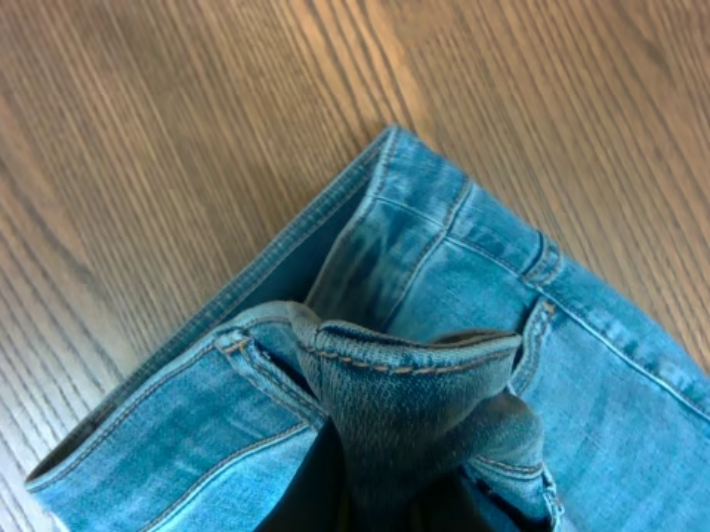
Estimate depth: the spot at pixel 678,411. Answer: ~23.1 centimeters.
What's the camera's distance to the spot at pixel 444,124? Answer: ~22.2 centimeters.
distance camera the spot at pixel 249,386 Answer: ~20.9 centimeters.
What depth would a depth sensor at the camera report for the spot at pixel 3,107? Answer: ~20.8 centimeters.
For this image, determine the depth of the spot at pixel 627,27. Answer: ~22.8 centimeters.
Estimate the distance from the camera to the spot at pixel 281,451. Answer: ~21.0 centimeters.
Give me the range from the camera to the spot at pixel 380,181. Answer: ~21.7 centimeters.
